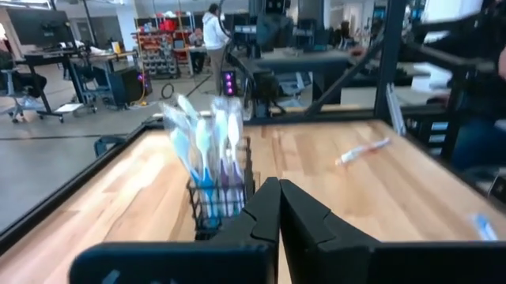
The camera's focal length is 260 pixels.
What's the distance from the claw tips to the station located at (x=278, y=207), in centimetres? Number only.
3.1
